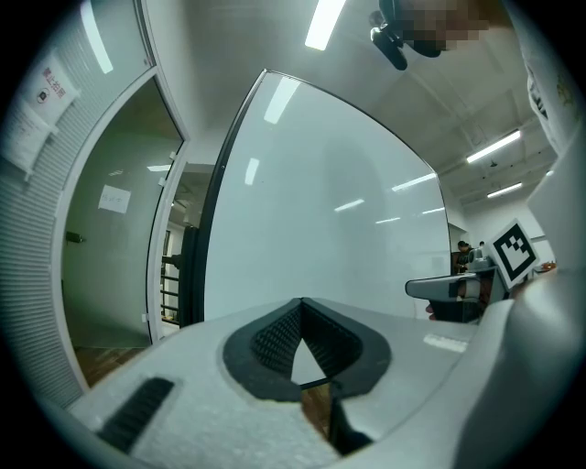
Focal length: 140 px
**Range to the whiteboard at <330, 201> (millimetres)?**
294 mm

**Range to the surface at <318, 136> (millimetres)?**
317 mm

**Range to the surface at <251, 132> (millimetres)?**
253 mm

